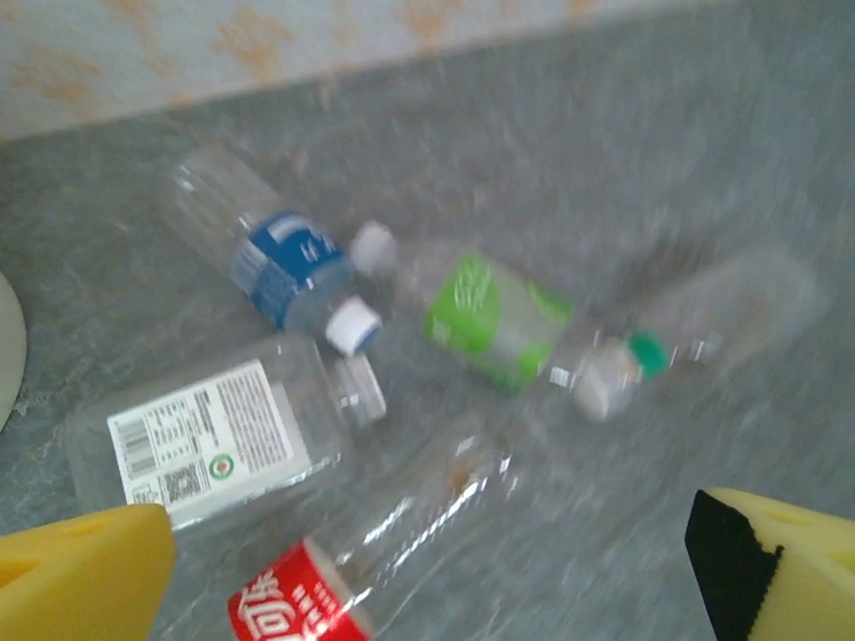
Which would use up more space in a suitcase: the blue-capped bottle @ 289,267 or the white cap @ 354,323?
The blue-capped bottle
If someone blew on the blue-capped bottle @ 289,267 from the side facing the middle of the photo, which way would it drift in the image, right or left?
Left
Stitching this image onto the left end of a panorama, would the blue-capped bottle @ 289,267 sit nearer the stitch line than the far edge?
No
